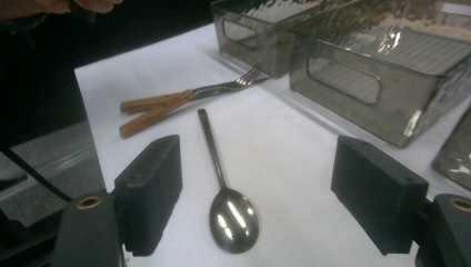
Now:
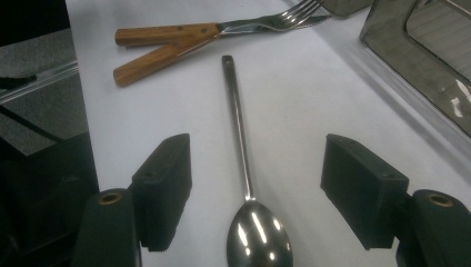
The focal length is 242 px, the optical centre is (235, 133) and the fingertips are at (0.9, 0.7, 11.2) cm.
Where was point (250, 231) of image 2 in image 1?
[227, 216]
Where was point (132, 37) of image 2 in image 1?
[133, 105]
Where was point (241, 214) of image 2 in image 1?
[218, 202]
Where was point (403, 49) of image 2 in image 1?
[314, 87]
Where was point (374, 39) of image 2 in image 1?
[299, 86]
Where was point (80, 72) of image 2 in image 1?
[93, 136]
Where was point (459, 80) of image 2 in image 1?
[352, 99]
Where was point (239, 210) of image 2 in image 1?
[215, 198]
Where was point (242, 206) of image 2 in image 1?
[218, 194]
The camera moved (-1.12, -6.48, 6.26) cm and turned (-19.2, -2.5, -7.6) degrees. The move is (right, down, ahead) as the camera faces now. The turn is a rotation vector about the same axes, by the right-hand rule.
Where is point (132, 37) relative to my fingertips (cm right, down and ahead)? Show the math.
Same point in image 1: (133, 105)
Lens distortion: small
Without the rotation = (133, 105) rotated by (19.2, 2.5, 7.6) degrees = (145, 3)
Shift in y = 3 − 37 = -34 px
Pixels from centre = 3 − 133 = -130 px
Depth = (focal length × move down − pixels from centre × move ahead) ÷ shift = (242 × (-6.48) − (-130) × 6.26) ÷ (-34) = (-1568.16 − (-813.8)) ÷ (-34) = -754.36 ÷ (-34) = 22.2 cm
Right of the camera = (x − centre x) × depth ÷ focal length = (132 − 235) × 22.2 ÷ 242 = -9.4 cm
Down from the camera = (y − centre y) × depth ÷ focal length = (37 − 133) × 22.2 ÷ 242 = -8.8 cm
Offset = (right, down, depth) − fingertips = (-9.4, -8.8, 22.2) − (0.9, 0.7, 11.2) = (-10.3, -9.5, 11.0) cm
Would the fingertips close on that exact spot? no
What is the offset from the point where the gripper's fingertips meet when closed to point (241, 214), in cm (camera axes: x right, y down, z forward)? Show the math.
Same point in image 1: (218, 202)
Lens distortion: small
Without the rotation = (218, 202) rotated by (19.2, 2.5, 7.6) degrees = (226, 117)
Shift in y = 117 − 214 = -97 px
Pixels from centre = 117 − 133 = -16 px
Depth = (focal length × move down − pixels from centre × move ahead) ÷ shift = (242 × (-6.48) − (-16) × 6.26) ÷ (-97) = (-1568.16 − (-100.16)) ÷ (-97) = -1468 ÷ (-97) = 15.1 cm
Right of the camera = (x − centre x) × depth ÷ focal length = (241 − 235) × 15.1 ÷ 242 = 0.4 cm
Down from the camera = (y − centre y) × depth ÷ focal length = (214 − 133) × 15.1 ÷ 242 = 5.1 cm
Offset = (right, down, depth) − fingertips = (0.4, 5.1, 15.1) − (0.9, 0.7, 11.2) = (-0.5, 4.4, 3.9) cm
Would the fingertips close on that exact spot? no
